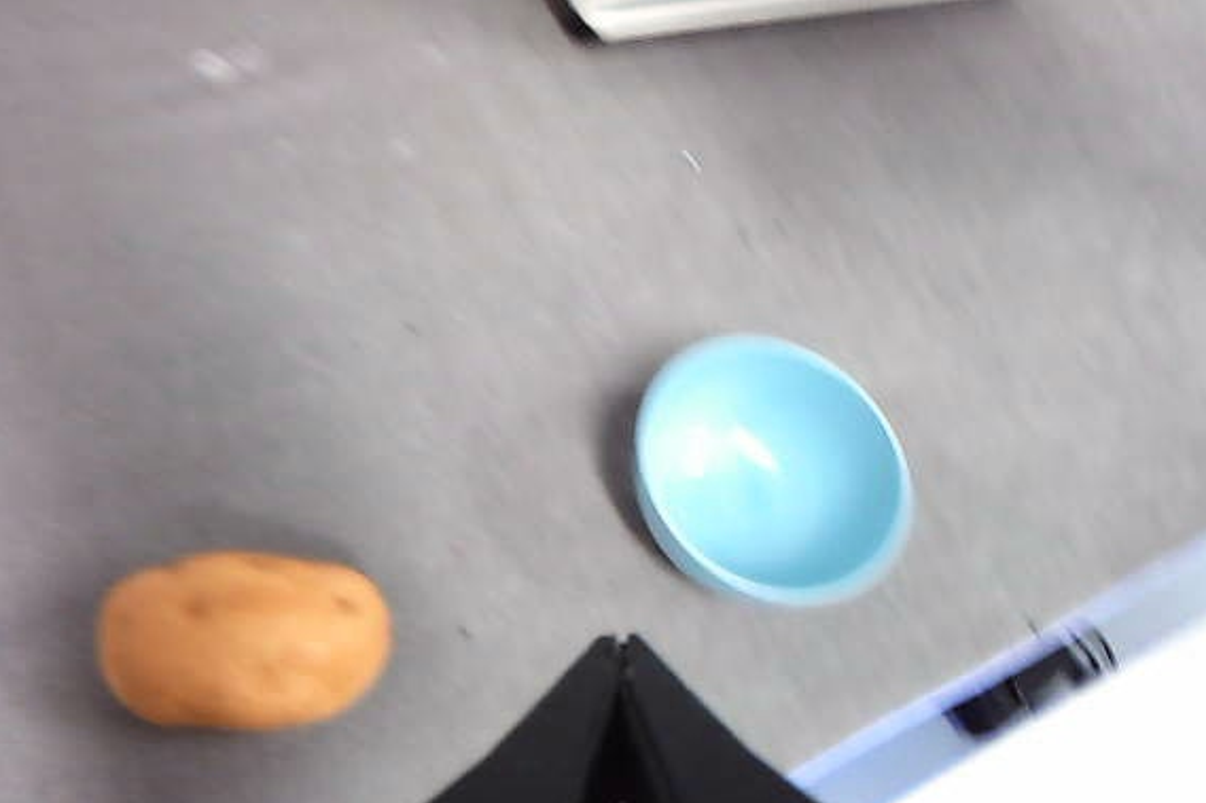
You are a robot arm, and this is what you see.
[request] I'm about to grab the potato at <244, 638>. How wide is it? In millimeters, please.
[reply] 59 mm.
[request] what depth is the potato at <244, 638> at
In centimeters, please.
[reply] 31.1 cm.
